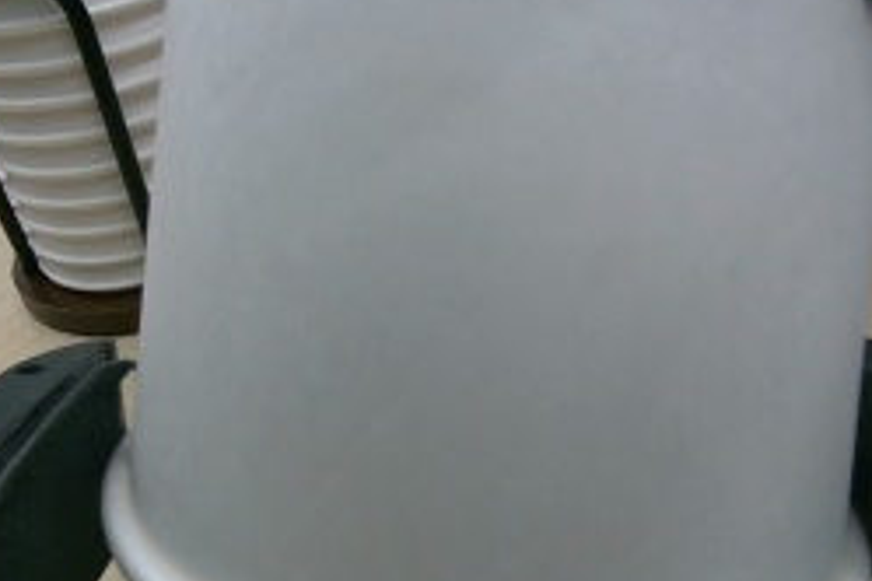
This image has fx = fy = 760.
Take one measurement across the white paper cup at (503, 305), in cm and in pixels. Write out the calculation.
True size ≈ 6.6 cm
Edges: (145, 292), (863, 319)
Apparent size = √((863 - 145)² + (319 - 292)²) = 719 px
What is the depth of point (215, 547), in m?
0.067
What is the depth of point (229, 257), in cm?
6.2
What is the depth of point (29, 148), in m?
0.243
